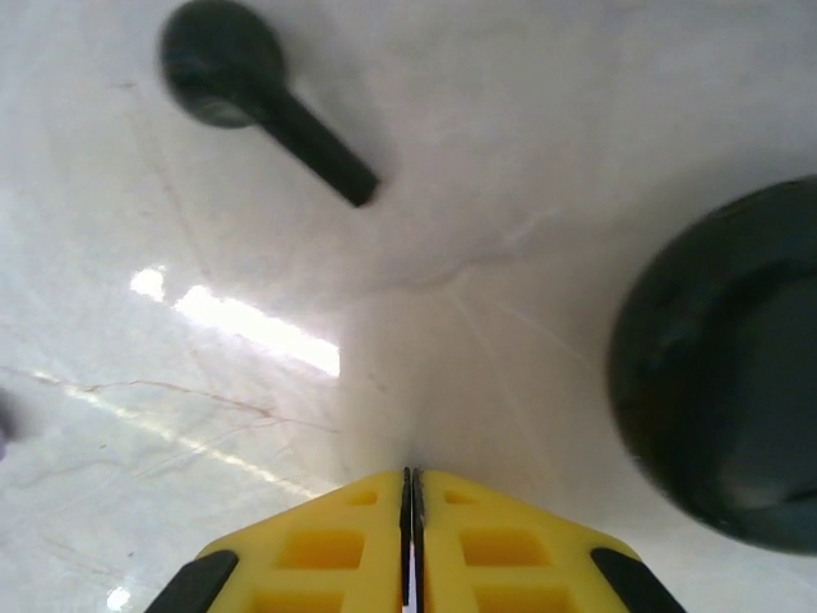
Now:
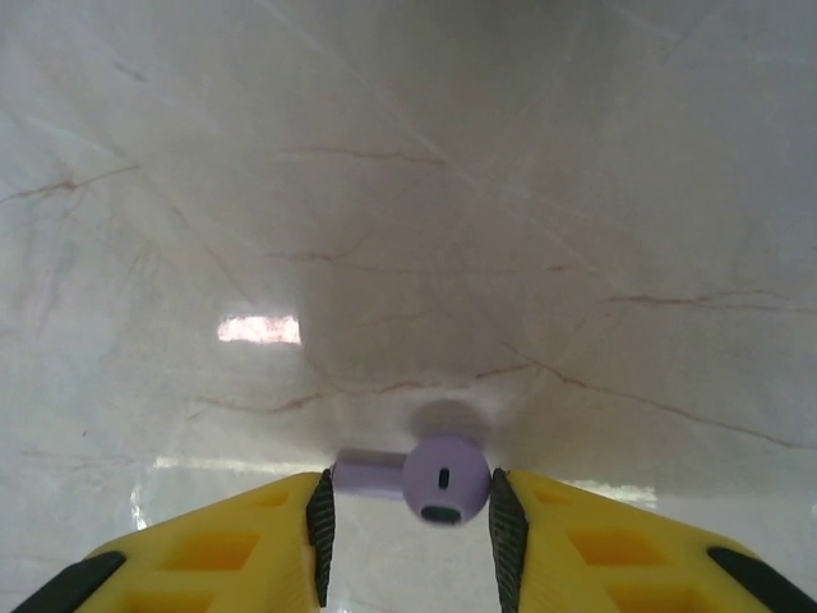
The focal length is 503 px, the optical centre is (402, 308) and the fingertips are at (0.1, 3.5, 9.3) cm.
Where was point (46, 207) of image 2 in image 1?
[231, 414]
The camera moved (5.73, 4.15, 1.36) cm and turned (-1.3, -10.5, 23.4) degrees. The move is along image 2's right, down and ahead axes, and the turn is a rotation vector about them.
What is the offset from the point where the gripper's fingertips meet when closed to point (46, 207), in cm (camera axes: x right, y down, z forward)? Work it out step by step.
In image 1: (231, 414)
Lens distortion: small
With the camera's turn undone = (231, 414) rotated by (1.3, 10.5, -23.4) degrees = (378, 437)
Parallax in x = 378 − 46 = 332 px
Pixels from centre = 378 − 402 = -24 px
Depth = (focal length × move right − pixels from centre × move ahead) / parallax = (503 × 5.73 − (-24) × 1.36) / 332 = (2882.19 − (-32.64)) / 332 = 2914.83 / 332 = 8.8 cm
Right of the camera = (x − centre x) × depth / focal length = (46 − 402) × 8.8 / 503 = -6.2 cm
Down from the camera = (y − centre y) × depth / focal length = (207 − 308) × 8.8 / 503 = -1.8 cm
From the fingertips = (right, down, depth) − fingertips = (-6.2, -1.8, 8.8) − (0.1, 3.5, 9.3) = (-6.3, -5.3, -0.5) cm
Between the fingers? no
